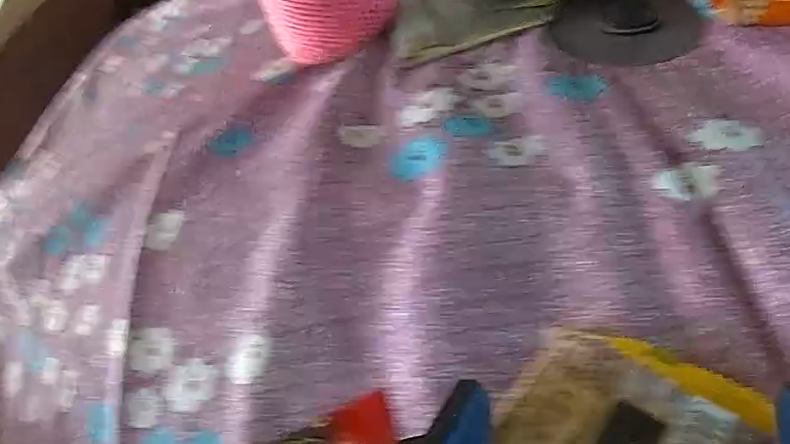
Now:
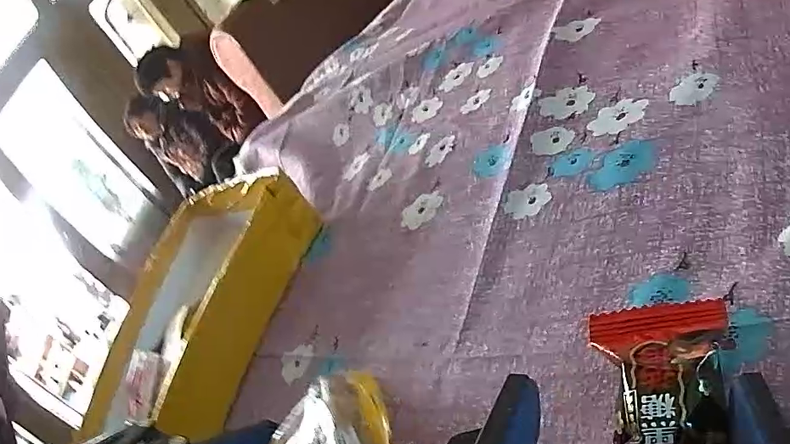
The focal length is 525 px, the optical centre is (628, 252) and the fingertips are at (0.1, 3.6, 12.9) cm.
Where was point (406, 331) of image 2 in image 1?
out of view
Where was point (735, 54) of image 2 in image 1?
[291, 304]
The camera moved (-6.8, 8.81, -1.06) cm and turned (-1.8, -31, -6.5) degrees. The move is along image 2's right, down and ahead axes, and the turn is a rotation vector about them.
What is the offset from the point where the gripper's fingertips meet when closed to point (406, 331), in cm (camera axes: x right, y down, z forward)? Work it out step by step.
Same point in image 1: out of view, so can't triangulate
Estimated depth ≈ 19.3 cm
Right of the camera ≈ -8.8 cm
Down from the camera ≈ 3.1 cm
From the fingertips = (right, down, depth) - fingertips = (-8.8, 3.1, 19.3) - (0.1, 3.6, 12.9) = (-8.9, -0.5, 6.4) cm
Would closing now pinch that exact spot? no
